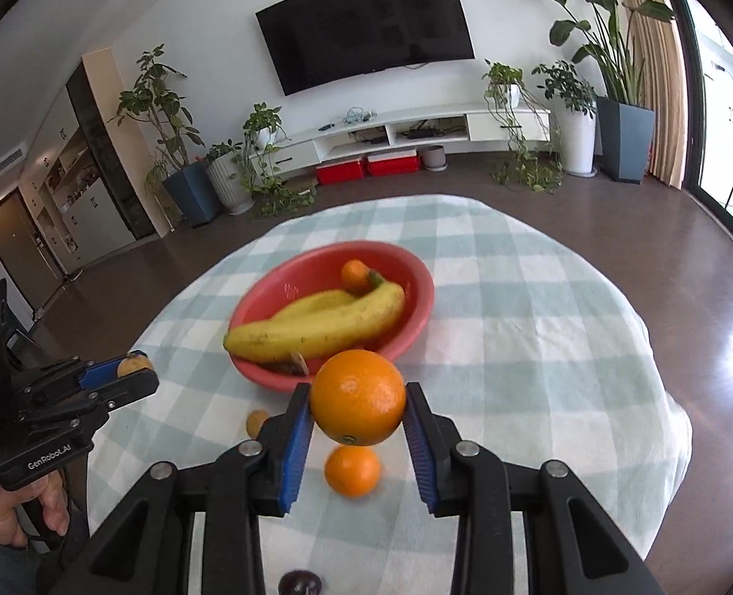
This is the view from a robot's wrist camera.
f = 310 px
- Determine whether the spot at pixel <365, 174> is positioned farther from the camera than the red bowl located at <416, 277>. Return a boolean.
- True
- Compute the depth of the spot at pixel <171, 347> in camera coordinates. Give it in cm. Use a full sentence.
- From the lens, the spot at pixel <171, 347> is about 36.0 cm away.
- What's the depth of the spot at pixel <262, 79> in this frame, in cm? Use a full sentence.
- The spot at pixel <262, 79> sits 171.0 cm from the camera.
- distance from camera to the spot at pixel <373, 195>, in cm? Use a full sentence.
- In this image, the depth of the spot at pixel <373, 195> is roughly 175.0 cm.
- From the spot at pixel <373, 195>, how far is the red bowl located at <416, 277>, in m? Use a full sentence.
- From the spot at pixel <373, 195> to the red bowl located at <416, 277> it is 1.596 m.
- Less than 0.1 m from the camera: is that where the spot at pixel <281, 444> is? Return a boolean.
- True
